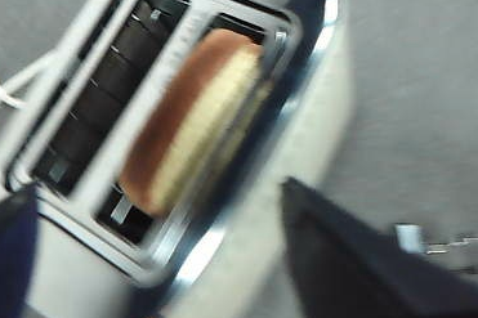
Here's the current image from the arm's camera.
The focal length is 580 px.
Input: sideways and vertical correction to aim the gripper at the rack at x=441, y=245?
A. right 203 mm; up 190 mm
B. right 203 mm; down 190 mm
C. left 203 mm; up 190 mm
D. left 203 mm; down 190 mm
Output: B.
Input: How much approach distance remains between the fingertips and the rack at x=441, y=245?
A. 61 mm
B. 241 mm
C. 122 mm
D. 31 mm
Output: B.
